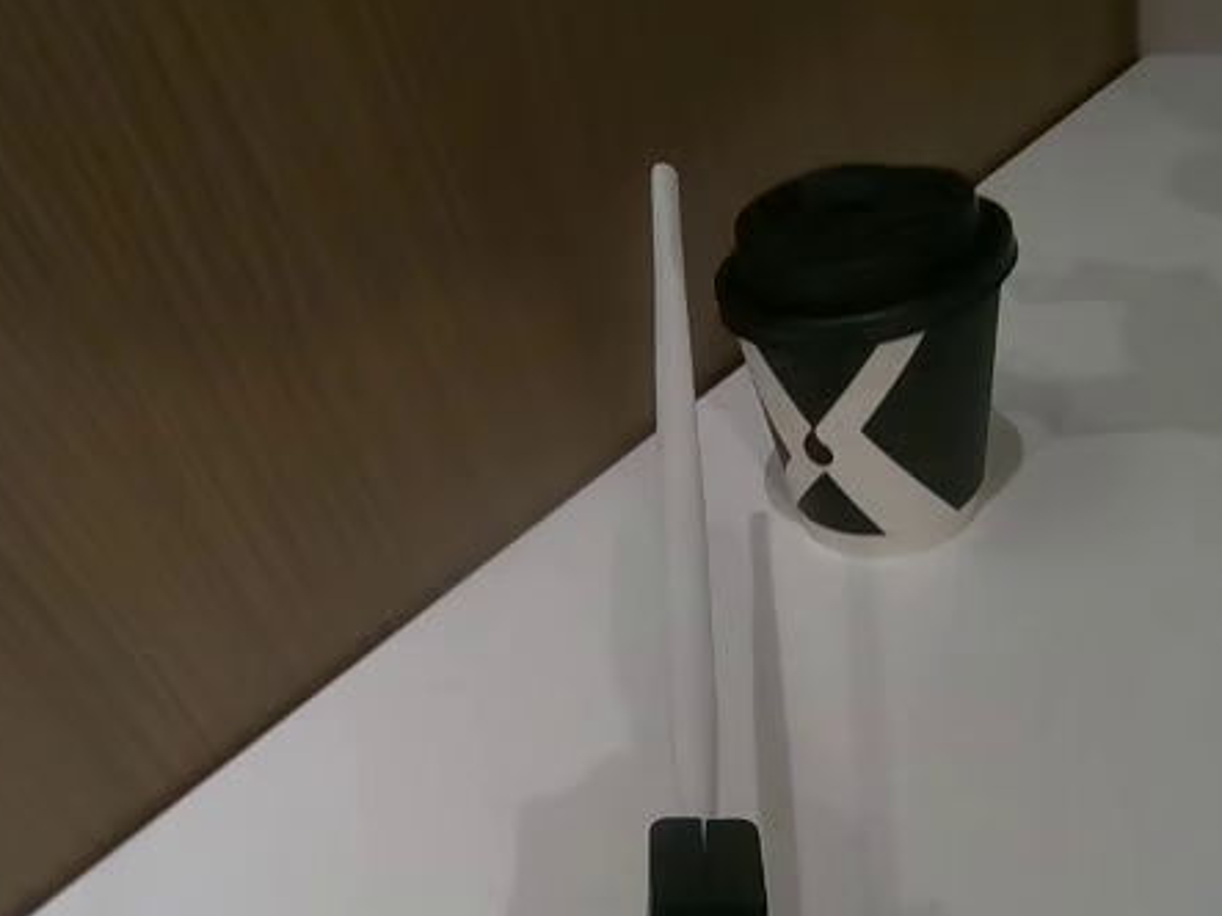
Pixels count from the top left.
<question>Can you tell how far the black cup at column 859, row 285 is from the camera? In cm, please. Round it.</question>
<answer>30 cm</answer>
<question>Tell me the actual length of the black cup at column 859, row 285. In cm, please. Round it.</question>
<answer>12 cm</answer>
<question>To grasp the black cup at column 859, row 285, what opening width is needed? In cm, please. Round it.</question>
<answer>8 cm</answer>
